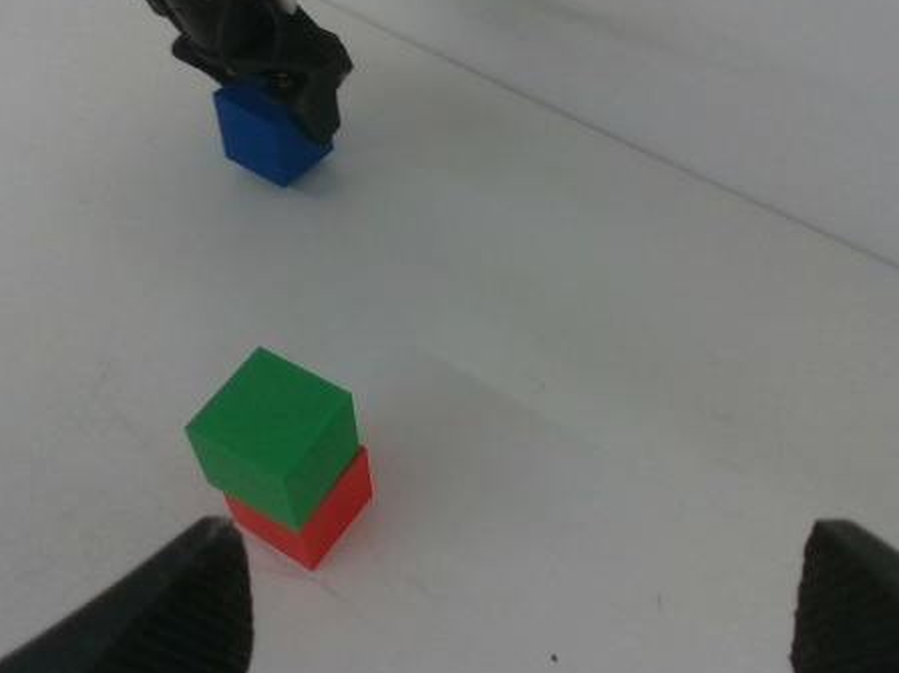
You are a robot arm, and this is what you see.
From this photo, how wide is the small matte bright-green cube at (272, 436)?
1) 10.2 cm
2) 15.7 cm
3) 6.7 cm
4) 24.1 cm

3) 6.7 cm

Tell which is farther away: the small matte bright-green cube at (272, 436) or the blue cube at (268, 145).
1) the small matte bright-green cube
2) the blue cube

2) the blue cube

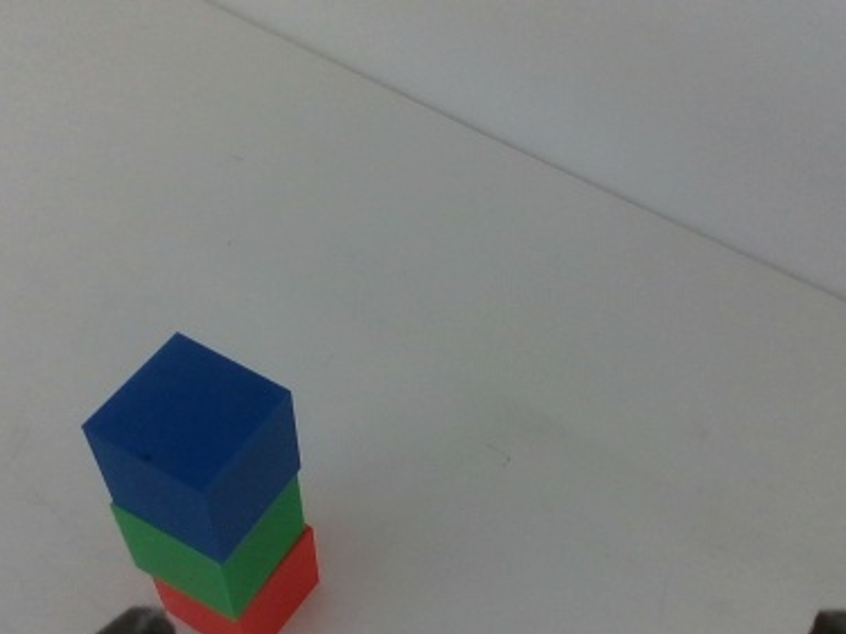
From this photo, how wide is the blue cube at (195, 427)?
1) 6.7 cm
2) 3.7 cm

1) 6.7 cm

